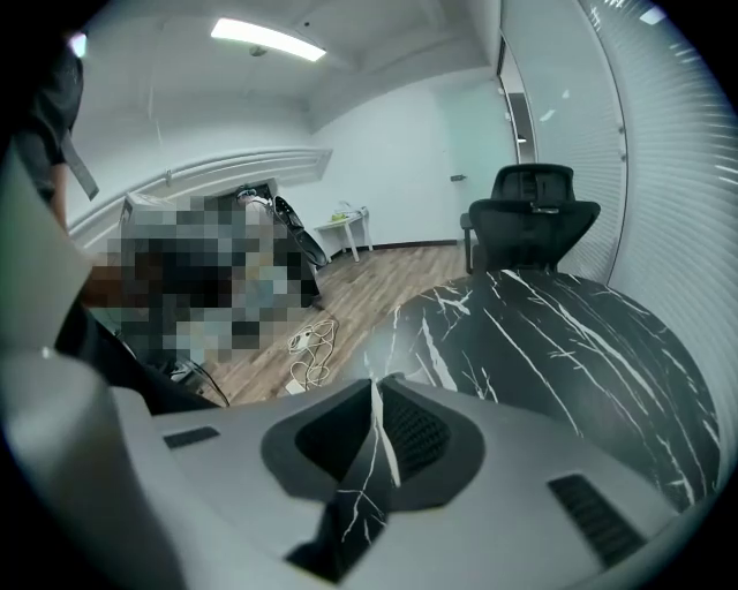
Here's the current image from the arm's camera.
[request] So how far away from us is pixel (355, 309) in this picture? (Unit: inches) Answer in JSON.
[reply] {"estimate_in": 69.0}
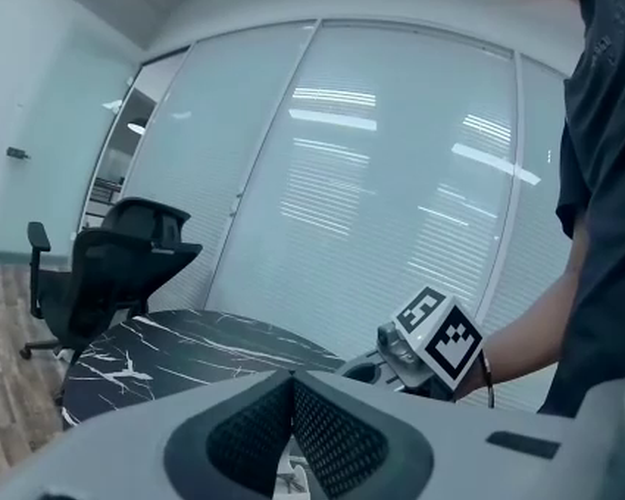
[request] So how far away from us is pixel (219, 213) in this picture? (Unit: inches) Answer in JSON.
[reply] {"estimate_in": 39.8}
